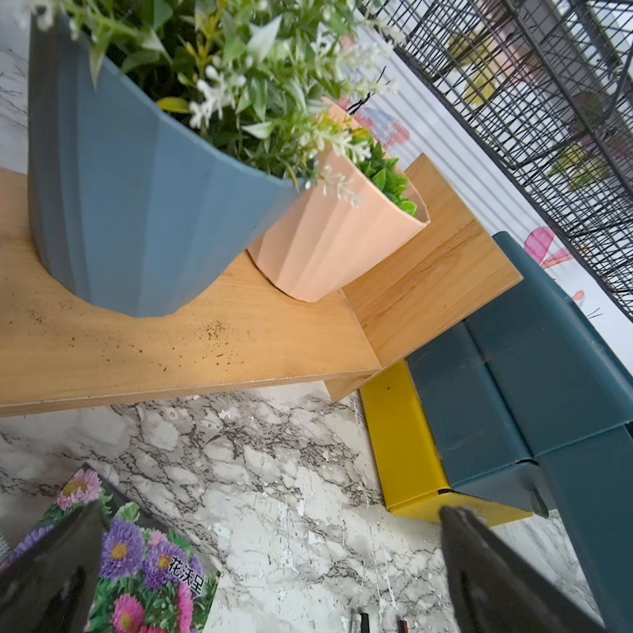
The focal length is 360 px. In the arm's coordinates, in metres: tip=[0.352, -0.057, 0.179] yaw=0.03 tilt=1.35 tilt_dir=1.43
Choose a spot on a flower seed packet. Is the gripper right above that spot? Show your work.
Flower seed packet: at (156, 585)
Spot straight below the gripper: (94, 619)
Gap right in the image ~ 0.031 m
Gap up in the image ~ 0.017 m
Image right, in the arm's axes = (cos(yaw), sin(yaw)) = (cos(0.03), sin(0.03)) = (1.000, 0.030)
Image up, in the arm's axes = (-sin(yaw), cos(yaw)) = (-0.030, 1.000)
Move = gap right * image right + gap up * image up = 0.031 * (1.000, 0.030) + 0.017 * (-0.030, 1.000) = (0.030, 0.018) m
New position = tip + move = (0.352, -0.057) + (0.030, 0.018) = (0.382, -0.039) m
Length of the move = sqrt(0.030**2 + 0.018**2) = 0.035 m
Lined up (within 0.02 m)? 0.035 >= 0.02, so no
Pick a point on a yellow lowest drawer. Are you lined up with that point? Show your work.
Yellow lowest drawer: at (413, 478)
Spot straight below the gripper: (94, 619)
Gap right in the image ~ 0.258 m
Gap up in the image ~ 0.122 m
Image right, in the arm's axes = (cos(yaw), sin(yaw)) = (cos(0.03), sin(0.03)) = (1.000, 0.030)
Image up, in the arm's axes = (-sin(yaw), cos(yaw)) = (-0.030, 1.000)
Move = gap right * image right + gap up * image up = 0.258 * (1.000, 0.030) + 0.122 * (-0.030, 1.000) = (0.254, 0.130) m
New position = tip + move = (0.352, -0.057) + (0.254, 0.130) = (0.606, 0.073) m
Length of the move = sqrt(0.254**2 + 0.130**2) = 0.285 m
Lined up (within 0.02 m)? 0.285 >= 0.02, so no
